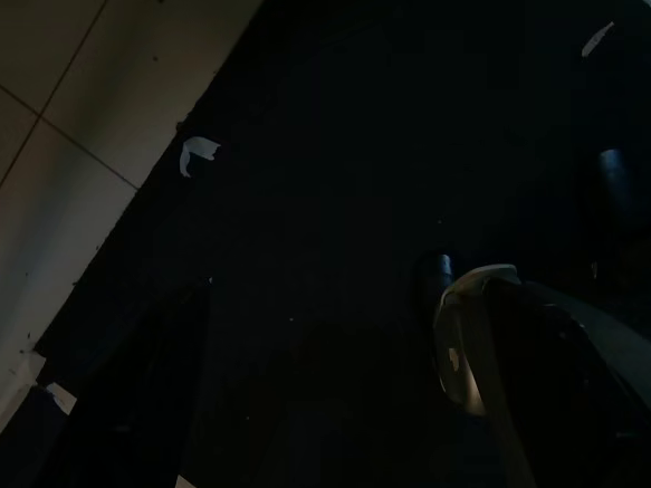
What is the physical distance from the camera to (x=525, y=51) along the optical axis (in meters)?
0.586

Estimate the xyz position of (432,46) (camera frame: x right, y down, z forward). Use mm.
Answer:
(140, -258, 595)

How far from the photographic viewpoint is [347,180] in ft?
2.034

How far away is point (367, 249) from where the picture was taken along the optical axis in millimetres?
625

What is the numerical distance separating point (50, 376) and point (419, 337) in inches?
21.62

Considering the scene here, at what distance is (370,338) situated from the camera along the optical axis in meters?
0.636

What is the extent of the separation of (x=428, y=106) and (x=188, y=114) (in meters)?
0.325

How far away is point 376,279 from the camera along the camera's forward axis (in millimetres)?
628

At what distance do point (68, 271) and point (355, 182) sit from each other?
43.6cm

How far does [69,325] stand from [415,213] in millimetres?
528

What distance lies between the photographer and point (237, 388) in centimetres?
65.8

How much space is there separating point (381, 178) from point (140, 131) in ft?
1.118

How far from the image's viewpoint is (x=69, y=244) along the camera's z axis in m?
0.658

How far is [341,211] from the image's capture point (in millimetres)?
624

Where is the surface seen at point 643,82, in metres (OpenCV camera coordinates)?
(0.402, -0.204, 0.575)

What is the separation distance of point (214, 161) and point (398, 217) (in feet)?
0.862

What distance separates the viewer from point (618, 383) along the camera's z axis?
7.1 centimetres

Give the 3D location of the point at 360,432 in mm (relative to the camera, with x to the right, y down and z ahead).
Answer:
(49, 270, 648)
